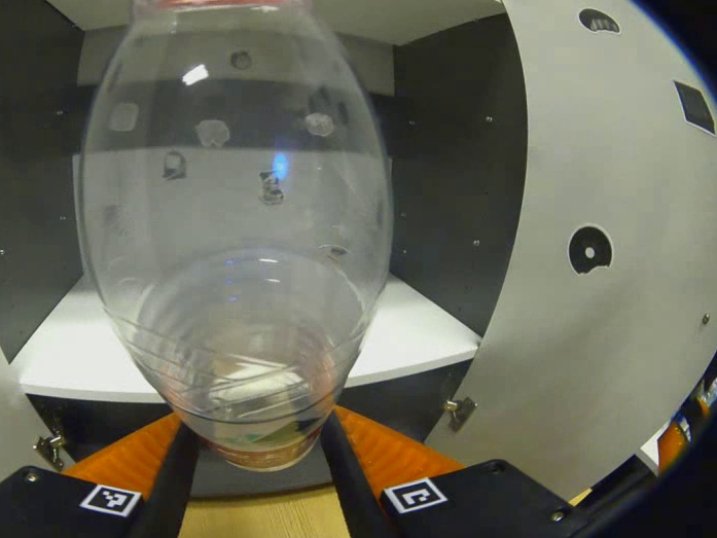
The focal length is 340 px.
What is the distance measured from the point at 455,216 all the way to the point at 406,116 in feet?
0.64

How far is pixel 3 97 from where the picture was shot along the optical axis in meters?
0.11

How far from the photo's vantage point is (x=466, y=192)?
1.252ft

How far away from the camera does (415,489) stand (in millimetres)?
76

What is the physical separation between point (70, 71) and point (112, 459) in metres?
0.50

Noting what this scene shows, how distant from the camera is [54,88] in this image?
0.20m

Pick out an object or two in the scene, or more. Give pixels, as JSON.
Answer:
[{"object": "clear plastic bottle", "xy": [236, 191]}]

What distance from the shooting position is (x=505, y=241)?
33.1 cm

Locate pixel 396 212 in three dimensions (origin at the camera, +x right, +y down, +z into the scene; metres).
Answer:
(0.064, -0.100, 0.520)

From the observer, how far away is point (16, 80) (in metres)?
0.12

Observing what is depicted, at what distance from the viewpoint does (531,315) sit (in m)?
0.28

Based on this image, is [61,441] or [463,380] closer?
[61,441]

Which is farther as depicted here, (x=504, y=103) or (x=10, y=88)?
(x=504, y=103)

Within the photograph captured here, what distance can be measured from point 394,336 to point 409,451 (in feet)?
0.82

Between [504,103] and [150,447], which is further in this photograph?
[504,103]

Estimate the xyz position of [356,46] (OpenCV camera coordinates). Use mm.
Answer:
(30, -390, 411)

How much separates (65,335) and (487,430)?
0.47 meters

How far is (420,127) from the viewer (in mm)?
435
